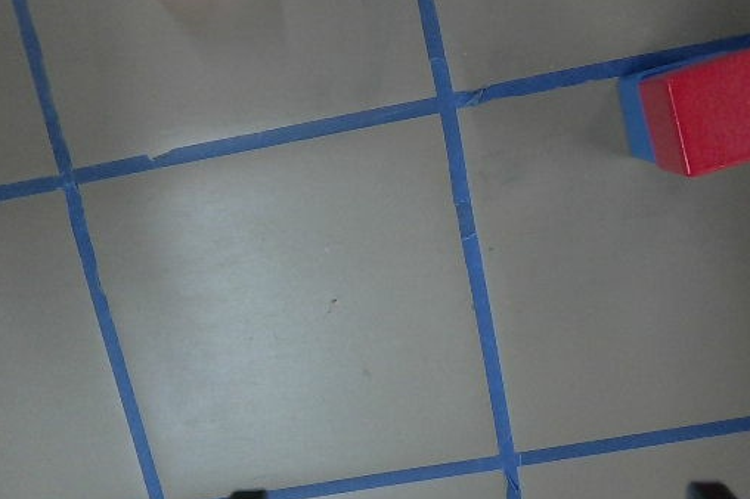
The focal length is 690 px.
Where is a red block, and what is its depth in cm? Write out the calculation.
Position in the image: (716, 111)
Edge pixels: (702, 63), (728, 166)
Size in pixels = sqrt((728 - 702)**2 + (166 - 63)**2) = 106 px
Actual size ~ 5.0 cm
Depth = focal length * actual size / size in pixels = 690 * 5.0 / 106 = 32.5 cm
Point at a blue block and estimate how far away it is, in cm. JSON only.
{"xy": [634, 117], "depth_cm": 39.0}
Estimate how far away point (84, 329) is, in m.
0.457
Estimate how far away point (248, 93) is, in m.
0.422
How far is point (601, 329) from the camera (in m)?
0.441
